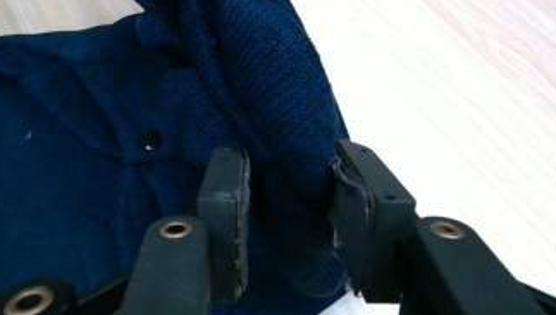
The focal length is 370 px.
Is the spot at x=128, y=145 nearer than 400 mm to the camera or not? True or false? true
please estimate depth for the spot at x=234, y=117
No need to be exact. 10 cm
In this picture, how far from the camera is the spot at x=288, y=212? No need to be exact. 10 cm
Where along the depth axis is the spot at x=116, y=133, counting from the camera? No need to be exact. 20 cm
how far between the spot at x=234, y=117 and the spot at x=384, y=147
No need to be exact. 15 cm
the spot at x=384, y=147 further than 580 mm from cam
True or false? false
